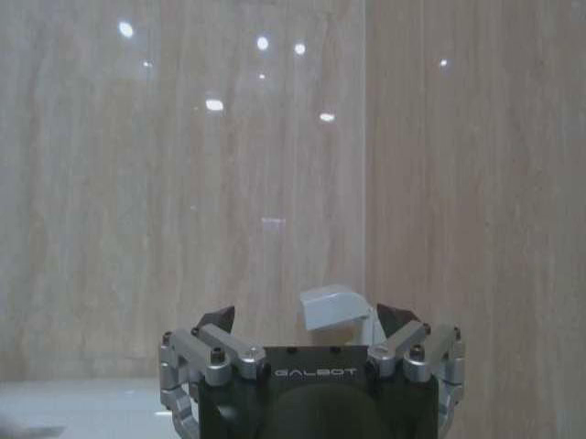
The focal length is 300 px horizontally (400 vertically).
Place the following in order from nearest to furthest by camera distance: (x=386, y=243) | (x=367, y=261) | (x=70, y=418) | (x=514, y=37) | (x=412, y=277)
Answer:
(x=514, y=37), (x=70, y=418), (x=412, y=277), (x=386, y=243), (x=367, y=261)

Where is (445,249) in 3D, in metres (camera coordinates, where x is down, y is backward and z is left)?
(0.025, -0.385, -0.191)

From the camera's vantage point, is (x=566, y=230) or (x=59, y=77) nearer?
(x=566, y=230)

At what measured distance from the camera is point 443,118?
0.401 m

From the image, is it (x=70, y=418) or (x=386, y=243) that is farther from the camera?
(x=386, y=243)

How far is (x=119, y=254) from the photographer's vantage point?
0.587 meters

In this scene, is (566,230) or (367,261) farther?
(367,261)

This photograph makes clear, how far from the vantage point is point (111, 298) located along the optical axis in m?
0.580

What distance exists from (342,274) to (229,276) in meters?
0.241

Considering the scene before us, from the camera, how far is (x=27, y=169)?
0.582m

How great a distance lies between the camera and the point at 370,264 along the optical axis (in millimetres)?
625

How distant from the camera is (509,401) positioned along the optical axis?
0.905 feet

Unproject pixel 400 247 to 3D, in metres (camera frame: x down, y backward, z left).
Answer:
(0.030, -0.510, -0.176)

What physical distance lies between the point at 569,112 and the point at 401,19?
0.388m

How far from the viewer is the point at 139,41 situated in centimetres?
61.9

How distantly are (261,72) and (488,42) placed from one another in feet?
1.480

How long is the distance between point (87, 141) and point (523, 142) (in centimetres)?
71.6

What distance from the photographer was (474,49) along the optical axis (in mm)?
344

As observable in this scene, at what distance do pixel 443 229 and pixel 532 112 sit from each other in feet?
0.496

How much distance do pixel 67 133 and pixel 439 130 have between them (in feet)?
2.264

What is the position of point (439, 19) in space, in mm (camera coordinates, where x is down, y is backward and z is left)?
(-220, -423, -201)

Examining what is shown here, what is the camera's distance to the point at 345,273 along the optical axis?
64.2cm

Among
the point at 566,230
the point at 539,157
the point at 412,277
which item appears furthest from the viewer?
the point at 412,277
